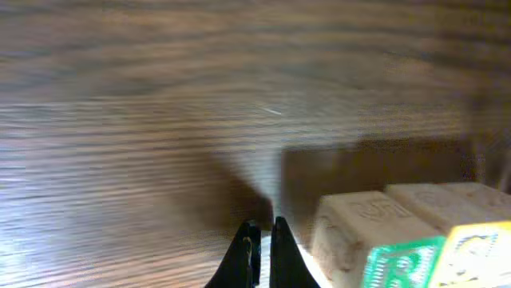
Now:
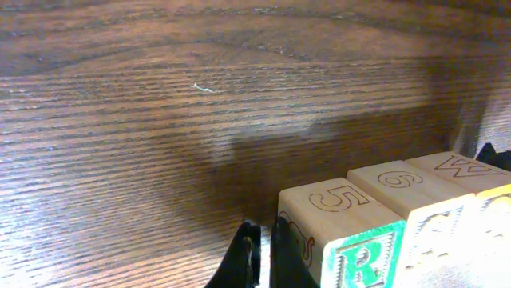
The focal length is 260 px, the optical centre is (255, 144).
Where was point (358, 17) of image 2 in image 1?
[412, 52]
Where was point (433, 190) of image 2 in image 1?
[474, 215]
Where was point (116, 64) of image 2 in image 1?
[205, 87]
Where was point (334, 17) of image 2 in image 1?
[390, 52]
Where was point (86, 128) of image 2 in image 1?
[172, 140]
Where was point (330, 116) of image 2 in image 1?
[378, 139]
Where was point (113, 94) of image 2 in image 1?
[198, 113]
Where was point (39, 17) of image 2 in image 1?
[151, 47]
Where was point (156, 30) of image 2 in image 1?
[241, 60]
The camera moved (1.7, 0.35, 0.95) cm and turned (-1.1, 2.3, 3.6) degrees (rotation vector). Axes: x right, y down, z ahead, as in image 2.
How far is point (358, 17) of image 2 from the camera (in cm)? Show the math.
In image 1: (412, 52)
Lens distortion: small
With the camera's turn undone = (412, 52) rotated by (1.1, -2.3, -3.6) degrees = (393, 39)
Disparity in x = 393 − 358 = 35 px
Pixels from centre = 393 − 255 = 138 px
Depth = (focal length × move right − pixels from centre × move ahead) / disparity = (260 × 1.7 − 138 × 0.95) / 35 = (442 − 131.1) / 35 = 310.9 / 35 = 8.9 cm
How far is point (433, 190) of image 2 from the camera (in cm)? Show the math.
In image 1: (474, 215)
Lens distortion: small
With the camera's turn undone = (474, 215) rotated by (1.1, -2.3, -3.6) degrees = (459, 194)
Disparity in x = 459 − 433 = 26 px
Pixels from centre = 459 − 255 = 204 px
Depth = (focal length × move right − pixels from centre × move ahead) / disparity = (260 × 1.7 − 204 × 0.95) / 26 = (442 − 193.8) / 26 = 248.2 / 26 = 9.5 cm
